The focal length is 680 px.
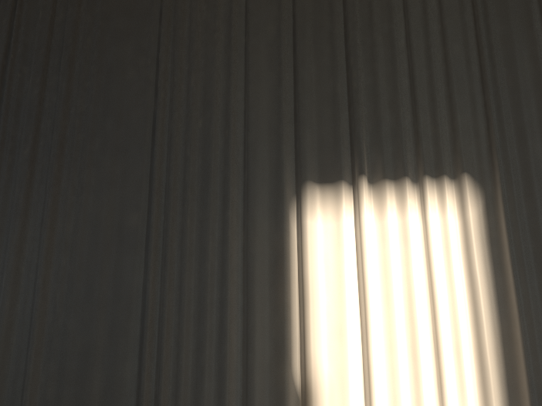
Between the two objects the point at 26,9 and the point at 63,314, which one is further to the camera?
the point at 26,9

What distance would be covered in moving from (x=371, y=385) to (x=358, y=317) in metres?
0.70

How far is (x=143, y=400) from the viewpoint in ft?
20.3

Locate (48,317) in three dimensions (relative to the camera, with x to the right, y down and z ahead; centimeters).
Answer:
(-224, 115, 674)

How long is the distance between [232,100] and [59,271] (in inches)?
102

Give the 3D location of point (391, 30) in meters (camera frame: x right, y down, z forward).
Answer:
(1.32, -1.86, 7.70)

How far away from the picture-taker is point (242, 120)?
7.53 meters

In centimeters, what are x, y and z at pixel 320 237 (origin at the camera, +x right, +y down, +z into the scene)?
(50, 35, 679)

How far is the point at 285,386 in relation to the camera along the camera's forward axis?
6140mm

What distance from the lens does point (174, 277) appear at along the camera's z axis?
267 inches

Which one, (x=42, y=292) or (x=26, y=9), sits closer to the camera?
(x=42, y=292)

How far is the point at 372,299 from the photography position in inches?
251

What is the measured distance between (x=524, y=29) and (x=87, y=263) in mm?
5248

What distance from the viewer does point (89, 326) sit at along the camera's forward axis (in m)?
6.61

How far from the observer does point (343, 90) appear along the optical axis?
24.6 ft

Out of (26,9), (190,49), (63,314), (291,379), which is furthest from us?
(26,9)

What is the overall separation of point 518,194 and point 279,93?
2.71 m

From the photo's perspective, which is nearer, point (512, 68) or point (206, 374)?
point (206, 374)

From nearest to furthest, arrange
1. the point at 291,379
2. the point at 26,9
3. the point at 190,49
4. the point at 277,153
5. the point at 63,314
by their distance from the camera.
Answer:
the point at 291,379 → the point at 63,314 → the point at 277,153 → the point at 190,49 → the point at 26,9

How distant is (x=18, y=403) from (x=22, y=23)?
452 centimetres

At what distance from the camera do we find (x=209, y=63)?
7.80 m

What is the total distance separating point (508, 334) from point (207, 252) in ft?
9.84

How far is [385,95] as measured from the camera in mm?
7402
